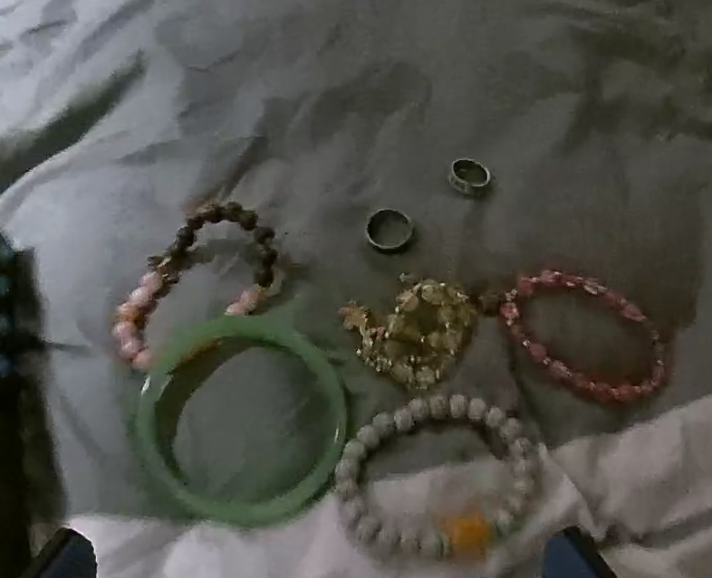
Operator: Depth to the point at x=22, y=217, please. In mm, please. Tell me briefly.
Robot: Seen from the camera, the point at x=22, y=217 lies at a depth of 235 millimeters.
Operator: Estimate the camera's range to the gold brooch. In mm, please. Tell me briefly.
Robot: The camera is separated from the gold brooch by 217 millimeters.
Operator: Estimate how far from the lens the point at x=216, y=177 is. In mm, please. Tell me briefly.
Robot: The point at x=216, y=177 is at a depth of 249 millimeters.
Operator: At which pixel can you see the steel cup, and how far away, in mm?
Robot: I can't find the steel cup in this picture.
